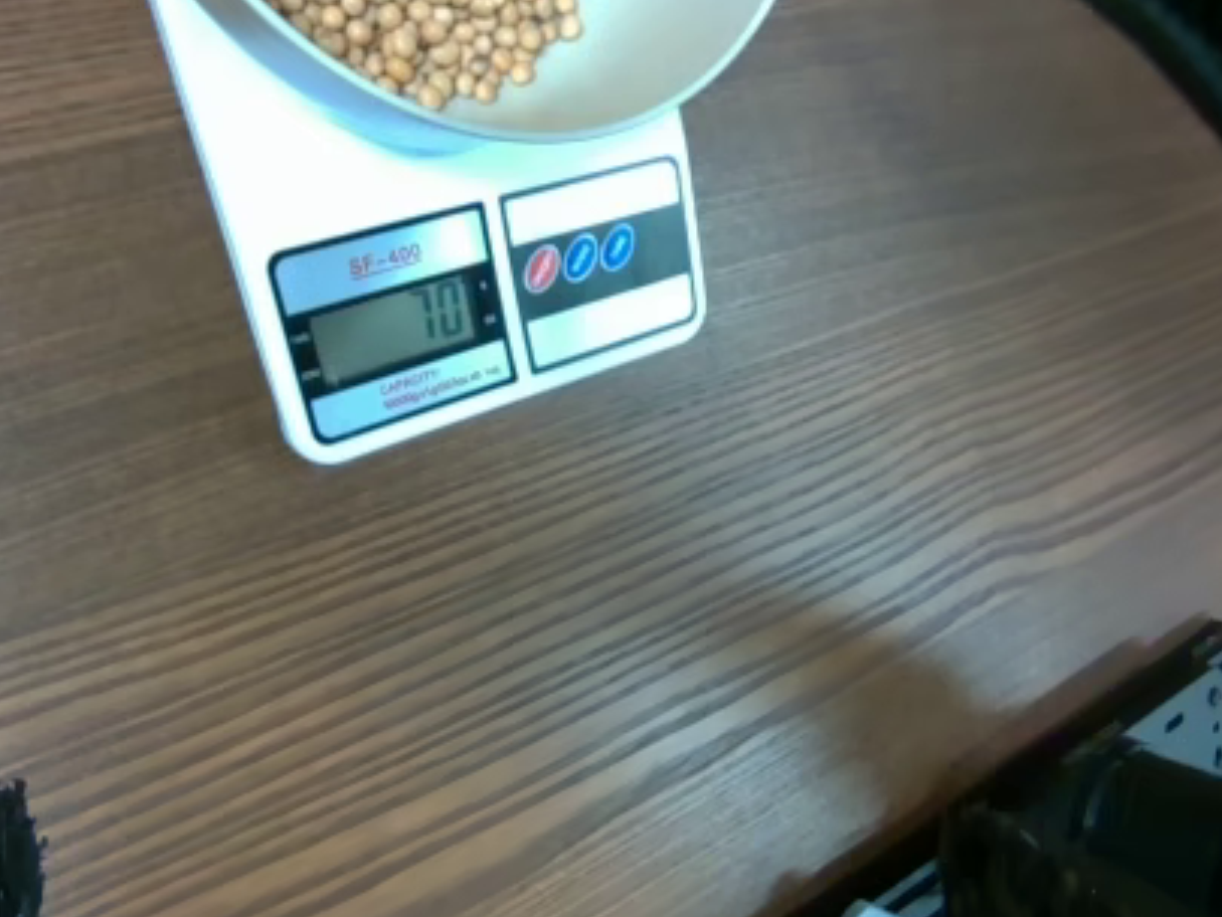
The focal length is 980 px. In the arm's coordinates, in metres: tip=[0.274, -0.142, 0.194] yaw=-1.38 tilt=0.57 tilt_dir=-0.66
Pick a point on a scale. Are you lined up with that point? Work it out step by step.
Scale: at (469, 276)
Going straight down, the gripper lands at: (196, 558)
Gap right in the picture ≈ 0.076 m
Gap up in the picture ≈ 0.084 m
Picture right, in the arm's axes = (cos(yaw), sin(yaw)) = (cos(-1.38), sin(-1.38)) = (0.190, -0.982)
Picture up, in the arm's axes = (-sin(yaw), cos(yaw)) = (0.982, 0.190)
Move = gap right × picture right + gap up × picture up = 0.076 × (0.190, -0.982) + 0.084 × (0.982, 0.190) = (0.097, -0.059) m
Target = tip + move = (0.274, -0.142) + (0.097, -0.059) = (0.371, -0.201) m
Length of the move = √(0.097² + (-0.059)²) = 0.114 m
Lined up (within 0.02 m)? 0.114 ≥ 0.02, so no
